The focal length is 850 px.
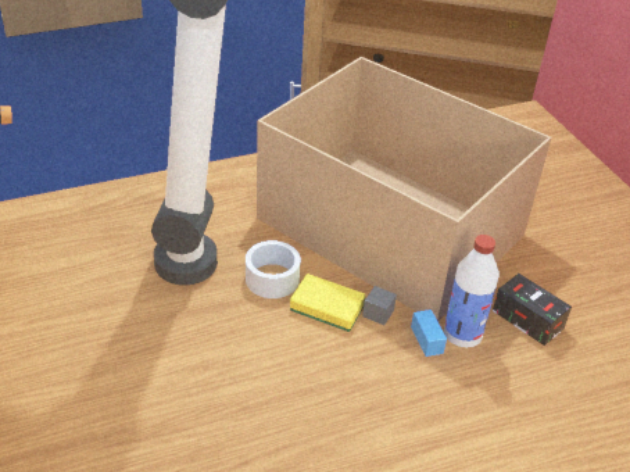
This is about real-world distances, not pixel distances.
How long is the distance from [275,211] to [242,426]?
1.468ft

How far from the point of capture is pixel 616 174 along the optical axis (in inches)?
69.37

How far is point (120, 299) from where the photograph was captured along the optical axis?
142.4cm

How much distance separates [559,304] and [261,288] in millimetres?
485

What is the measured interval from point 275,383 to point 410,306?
28.1 cm

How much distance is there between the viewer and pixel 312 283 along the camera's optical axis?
4.722 feet

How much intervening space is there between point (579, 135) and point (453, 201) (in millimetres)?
378

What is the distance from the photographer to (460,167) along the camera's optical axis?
1.62 meters

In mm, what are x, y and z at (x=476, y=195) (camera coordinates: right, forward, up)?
(305, 1626, 78)

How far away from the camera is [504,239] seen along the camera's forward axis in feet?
4.97

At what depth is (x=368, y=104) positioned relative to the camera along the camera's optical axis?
168.5 centimetres

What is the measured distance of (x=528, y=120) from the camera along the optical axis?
6.241 feet

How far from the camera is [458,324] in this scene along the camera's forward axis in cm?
136.2

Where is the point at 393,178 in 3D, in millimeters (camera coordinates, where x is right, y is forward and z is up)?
(157, 1712, 115)

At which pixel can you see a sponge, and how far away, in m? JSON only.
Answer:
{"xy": [328, 303], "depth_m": 1.407}

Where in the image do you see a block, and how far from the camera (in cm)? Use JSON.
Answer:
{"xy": [428, 333], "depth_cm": 135.7}
